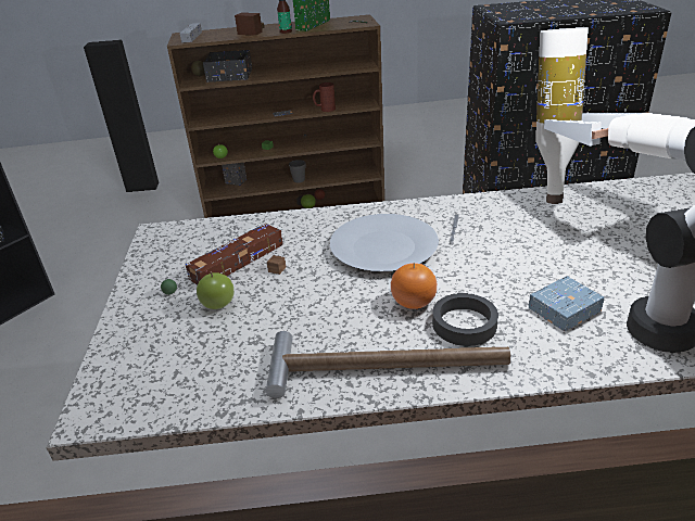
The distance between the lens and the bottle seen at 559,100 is 100.2 centimeters.
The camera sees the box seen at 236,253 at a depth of 105.5 centimeters.
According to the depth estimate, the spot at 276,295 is 100.1 centimeters from the camera.
